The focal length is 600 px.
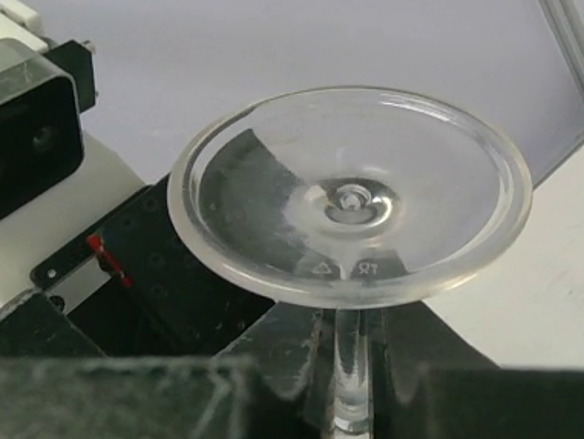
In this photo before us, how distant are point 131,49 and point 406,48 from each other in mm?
334

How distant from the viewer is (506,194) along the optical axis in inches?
4.32

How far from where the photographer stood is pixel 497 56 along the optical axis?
789mm

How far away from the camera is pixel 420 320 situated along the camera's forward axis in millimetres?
95

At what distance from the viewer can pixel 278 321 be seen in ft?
0.320

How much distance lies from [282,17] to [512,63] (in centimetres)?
34.1

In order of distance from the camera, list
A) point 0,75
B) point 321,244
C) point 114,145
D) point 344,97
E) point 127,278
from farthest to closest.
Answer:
point 114,145 → point 127,278 → point 0,75 → point 344,97 → point 321,244

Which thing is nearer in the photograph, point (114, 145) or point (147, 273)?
point (147, 273)

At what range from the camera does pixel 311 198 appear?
0.385 feet

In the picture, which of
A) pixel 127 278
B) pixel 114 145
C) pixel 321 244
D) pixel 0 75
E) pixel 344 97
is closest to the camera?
pixel 321 244

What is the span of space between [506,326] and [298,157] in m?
0.568

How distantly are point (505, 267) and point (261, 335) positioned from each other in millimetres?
659

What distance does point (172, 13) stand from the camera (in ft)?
2.112

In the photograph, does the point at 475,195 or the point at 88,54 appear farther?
the point at 88,54

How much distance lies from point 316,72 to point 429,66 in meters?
0.159

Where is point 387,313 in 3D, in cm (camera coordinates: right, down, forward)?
(1.6, 1.6, 9.8)

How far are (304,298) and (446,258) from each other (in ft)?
0.088

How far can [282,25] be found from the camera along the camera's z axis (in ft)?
2.249

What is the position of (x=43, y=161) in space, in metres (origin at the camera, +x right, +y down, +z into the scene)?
(-0.071, -0.017, 0.181)

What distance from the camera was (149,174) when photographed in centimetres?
68.9

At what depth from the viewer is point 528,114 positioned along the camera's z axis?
2.739 feet

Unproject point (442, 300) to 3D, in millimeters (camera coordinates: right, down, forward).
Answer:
(185, 99, 724)
